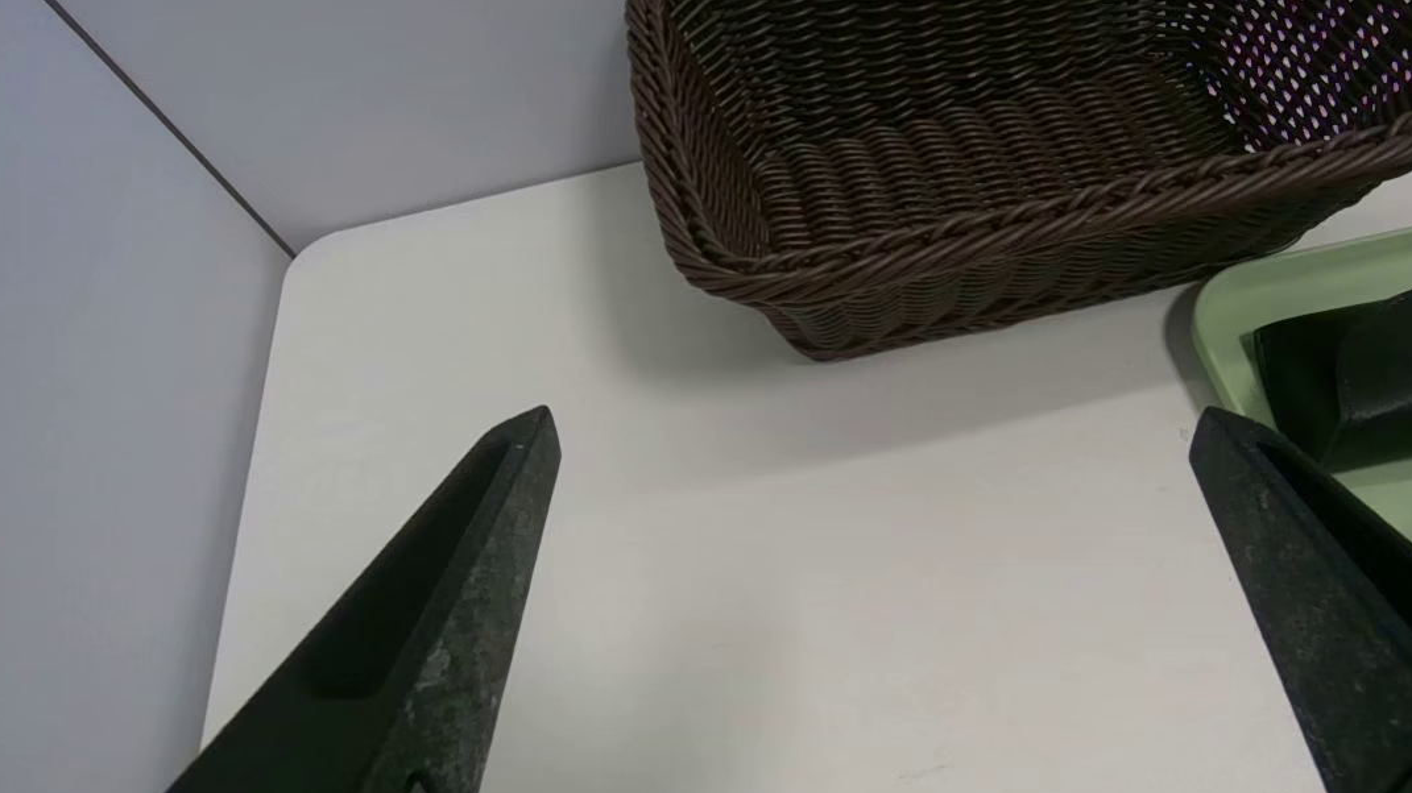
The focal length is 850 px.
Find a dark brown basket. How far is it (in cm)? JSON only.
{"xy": [956, 161], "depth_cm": 41.6}
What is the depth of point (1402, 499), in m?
0.314
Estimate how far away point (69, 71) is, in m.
0.348
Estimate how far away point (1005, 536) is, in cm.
33.2
